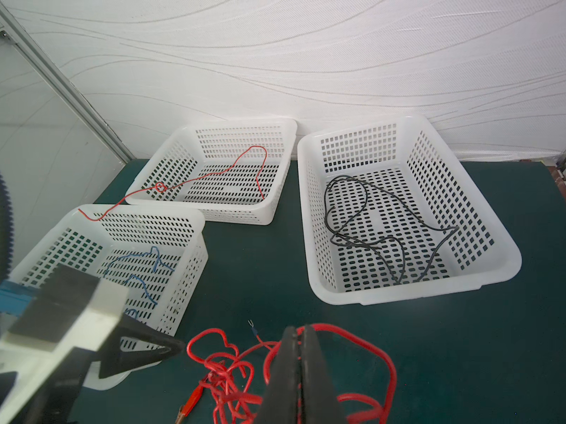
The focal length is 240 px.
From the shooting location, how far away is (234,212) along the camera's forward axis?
47.7 centimetres

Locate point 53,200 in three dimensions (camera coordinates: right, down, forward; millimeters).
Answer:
(-614, -31, 689)

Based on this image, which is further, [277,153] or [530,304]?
[277,153]

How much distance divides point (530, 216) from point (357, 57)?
410mm

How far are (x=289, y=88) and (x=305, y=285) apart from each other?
15.03 inches

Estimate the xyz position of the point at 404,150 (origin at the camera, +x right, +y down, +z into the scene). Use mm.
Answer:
(269, -127, 506)

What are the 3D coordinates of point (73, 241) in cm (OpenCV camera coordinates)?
(-44.7, 5.9, 54.7)

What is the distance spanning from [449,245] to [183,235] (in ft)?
1.64

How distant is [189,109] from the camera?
2.077ft

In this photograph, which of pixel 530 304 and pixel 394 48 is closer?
pixel 530 304

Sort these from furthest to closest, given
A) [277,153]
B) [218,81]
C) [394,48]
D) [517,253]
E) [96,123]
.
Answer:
[96,123]
[277,153]
[218,81]
[394,48]
[517,253]

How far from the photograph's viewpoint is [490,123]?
448 mm

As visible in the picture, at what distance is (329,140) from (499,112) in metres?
0.33

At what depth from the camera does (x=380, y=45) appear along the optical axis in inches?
15.75

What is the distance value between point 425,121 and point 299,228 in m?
0.32

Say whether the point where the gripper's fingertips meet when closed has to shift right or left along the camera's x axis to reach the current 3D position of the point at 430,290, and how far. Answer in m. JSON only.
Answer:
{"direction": "right", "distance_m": 0.170}

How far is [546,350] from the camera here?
0.29 m

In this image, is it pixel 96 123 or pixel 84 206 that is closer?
pixel 84 206

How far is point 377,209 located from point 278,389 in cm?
45.6

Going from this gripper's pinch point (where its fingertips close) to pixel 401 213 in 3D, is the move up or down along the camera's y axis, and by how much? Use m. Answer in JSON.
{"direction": "up", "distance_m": 0.044}

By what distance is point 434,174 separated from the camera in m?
0.42

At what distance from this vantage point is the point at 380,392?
317mm

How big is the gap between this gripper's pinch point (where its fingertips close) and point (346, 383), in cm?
30.7

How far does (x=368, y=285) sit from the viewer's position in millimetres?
394

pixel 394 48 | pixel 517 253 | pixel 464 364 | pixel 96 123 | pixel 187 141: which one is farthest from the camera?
pixel 96 123

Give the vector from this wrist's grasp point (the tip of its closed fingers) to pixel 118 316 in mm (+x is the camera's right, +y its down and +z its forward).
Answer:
(-112, 16, 69)

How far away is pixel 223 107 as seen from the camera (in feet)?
1.96
